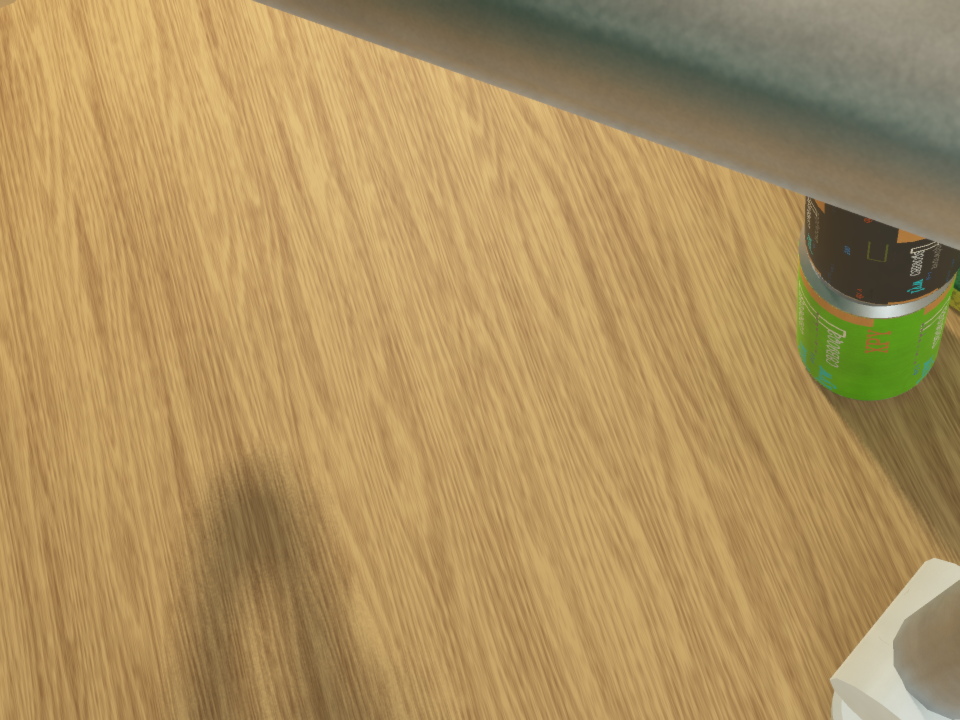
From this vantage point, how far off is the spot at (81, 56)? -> 37.5 inches
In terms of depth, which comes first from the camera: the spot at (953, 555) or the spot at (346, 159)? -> the spot at (953, 555)
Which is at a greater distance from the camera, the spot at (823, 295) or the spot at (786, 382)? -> the spot at (786, 382)
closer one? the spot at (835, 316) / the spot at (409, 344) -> the spot at (835, 316)
